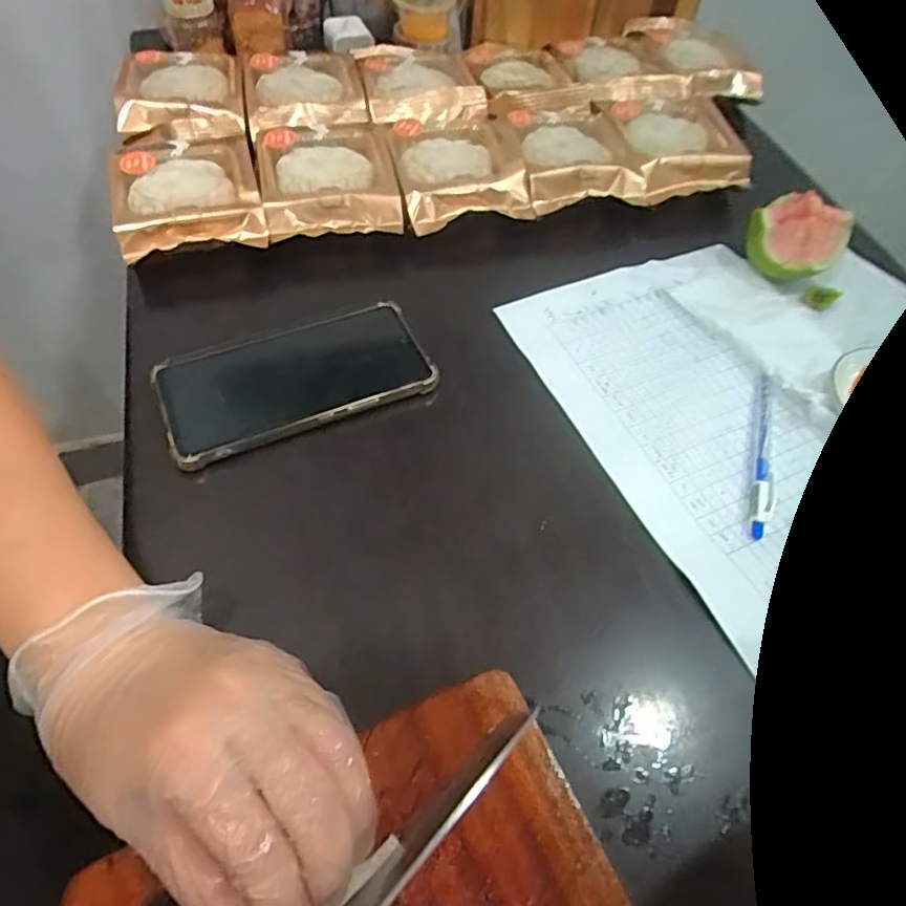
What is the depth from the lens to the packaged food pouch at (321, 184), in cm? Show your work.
Edges: (259, 184), (398, 185)
True size parallel to the image plane ≈ 10.7 cm
Size in the image = √((398 - 259)² + (185 - 184)²) = 139 px
Focal length ≈ 610 px
Distance from the camera = focal length × true size / size in the image = 610 × 10.7 / 139 = 47.0 cm
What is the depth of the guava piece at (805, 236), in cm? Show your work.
Edges: (745, 233), (852, 233)
True size parallel to the image plane ≈ 7.9 cm
Size in the image = 852 - 745 = 107 px
Distance from the camera = focal length × true size / size in the image = 610 × 7.9 / 107 = 45.0 cm
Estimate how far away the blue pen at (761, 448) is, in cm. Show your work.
Edges: (767, 376), (759, 541)
True size parallel to the image plane ≈ 10.1 cm
Size in the image = √((767 - 759)² + (541 - 376)²) = 165 px
Distance from the camera = focal length × true size / size in the image = 610 × 10.1 / 165 = 37.3 cm
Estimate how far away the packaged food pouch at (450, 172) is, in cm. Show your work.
Edges: (397, 178), (526, 178)
True size parallel to the image plane ≈ 10.2 cm
Size in the image = 526 - 397 = 129 px
Distance from the camera = focal length × true size / size in the image = 610 × 10.2 / 129 = 48.2 cm
